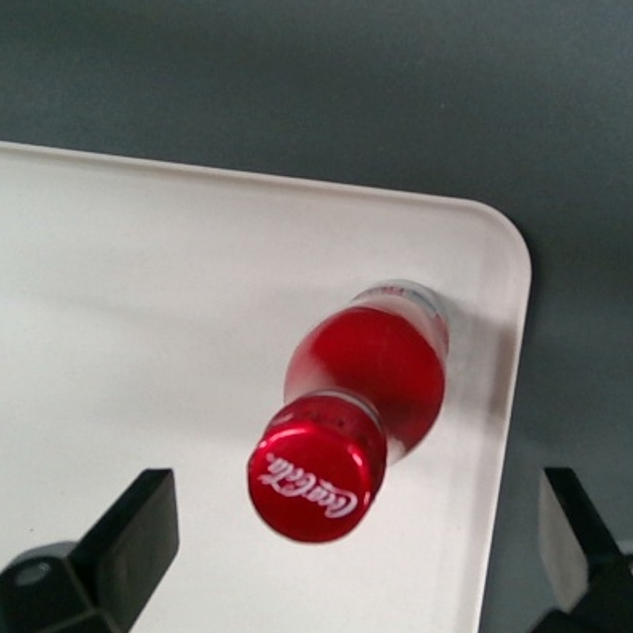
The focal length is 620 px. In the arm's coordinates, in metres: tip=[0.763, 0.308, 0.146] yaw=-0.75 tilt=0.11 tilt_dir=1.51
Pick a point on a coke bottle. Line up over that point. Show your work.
Coke bottle: at (359, 409)
Spot straight below the gripper: (351, 480)
Error right in the image: about 0.003 m
Error up in the image: about 0.018 m
Image right, in the arm's axes = (cos(yaw), sin(yaw)) = (cos(-0.75), sin(-0.75)) = (0.732, -0.682)
Image up, in the arm's axes = (-sin(yaw), cos(yaw)) = (0.682, 0.732)
Move = error right * image right + error up * image up = 0.003 * (0.732, -0.682) + 0.018 * (0.682, 0.732) = (0.014, 0.011) m
Goal = tip + move = (0.763, 0.308) + (0.014, 0.011) = (0.777, 0.319) m
Length of the move = sqrt(0.014^2 + 0.011^2) = 0.018 m
Lined up to begin with (within 0.02 m)? 0.018 < 0.02, so yes
